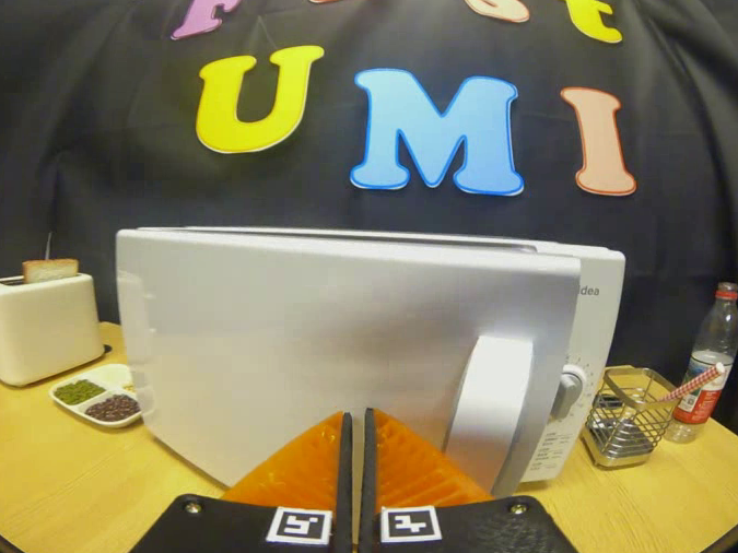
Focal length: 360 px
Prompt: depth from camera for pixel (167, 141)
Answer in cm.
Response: 71.0

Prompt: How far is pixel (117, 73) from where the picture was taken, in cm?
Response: 68.4

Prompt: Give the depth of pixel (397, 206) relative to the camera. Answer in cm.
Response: 68.8

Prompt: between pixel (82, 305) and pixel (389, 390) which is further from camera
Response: pixel (82, 305)

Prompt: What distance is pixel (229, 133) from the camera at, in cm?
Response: 70.3

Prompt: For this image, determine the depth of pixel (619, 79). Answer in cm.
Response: 58.1

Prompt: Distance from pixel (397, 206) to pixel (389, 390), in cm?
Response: 58.6

